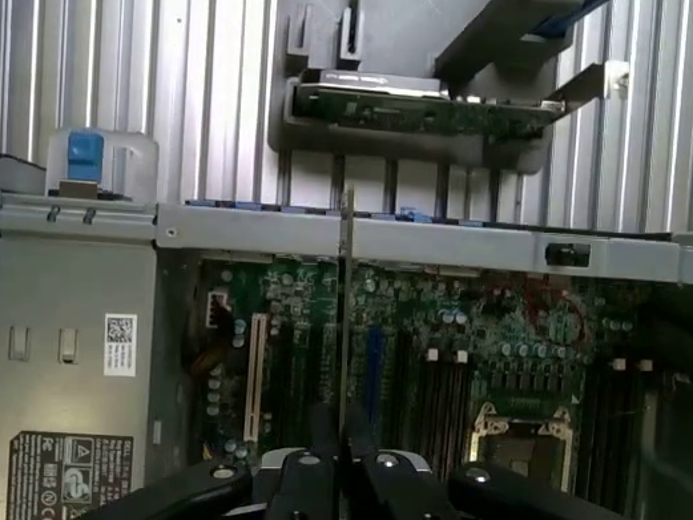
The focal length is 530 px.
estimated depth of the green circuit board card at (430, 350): 35.7 centimetres.
